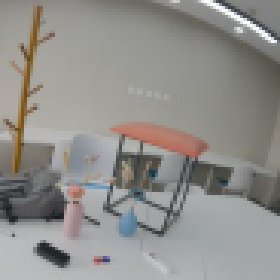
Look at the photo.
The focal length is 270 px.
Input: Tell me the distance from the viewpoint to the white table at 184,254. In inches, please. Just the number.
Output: 43.9
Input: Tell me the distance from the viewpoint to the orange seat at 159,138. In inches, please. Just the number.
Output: 45.7
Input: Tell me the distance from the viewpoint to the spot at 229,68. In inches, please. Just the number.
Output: 153.3
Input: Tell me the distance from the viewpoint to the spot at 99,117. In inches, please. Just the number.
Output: 130.0
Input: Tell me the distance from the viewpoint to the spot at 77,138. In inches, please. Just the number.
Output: 82.2
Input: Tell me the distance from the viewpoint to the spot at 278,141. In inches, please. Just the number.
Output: 177.9
